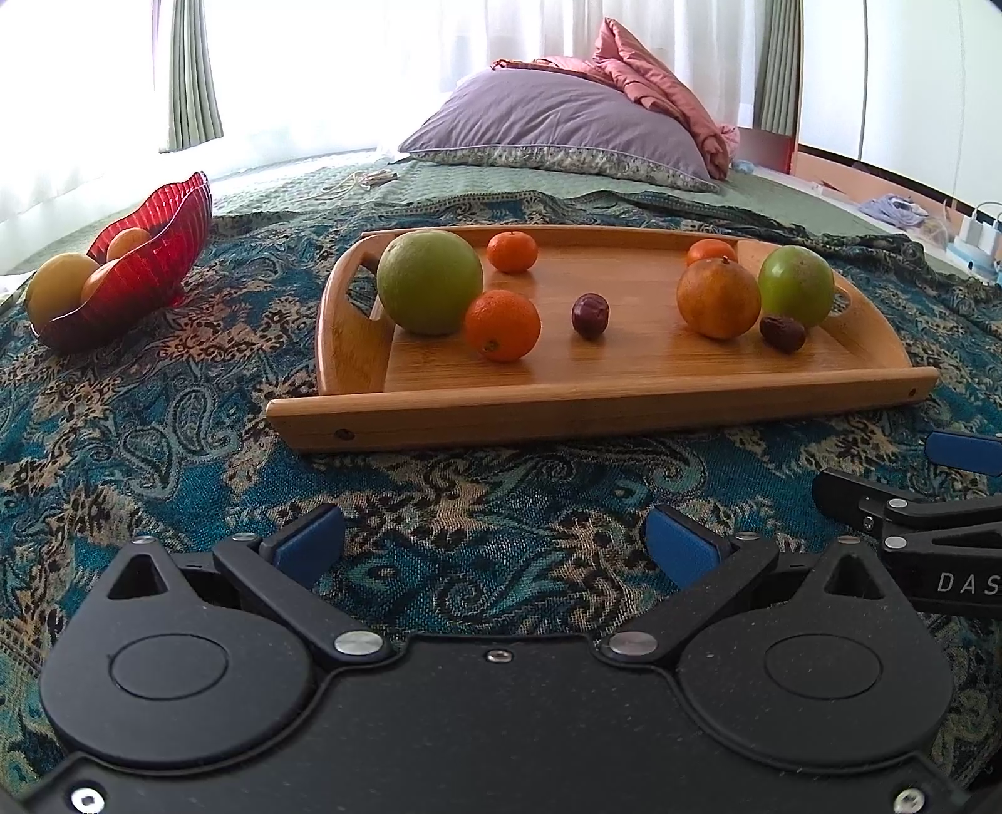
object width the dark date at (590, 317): 0.8 inches
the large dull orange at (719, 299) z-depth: 9.2 inches
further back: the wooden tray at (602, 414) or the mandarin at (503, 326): the mandarin
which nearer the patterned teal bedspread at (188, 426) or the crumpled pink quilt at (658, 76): the patterned teal bedspread
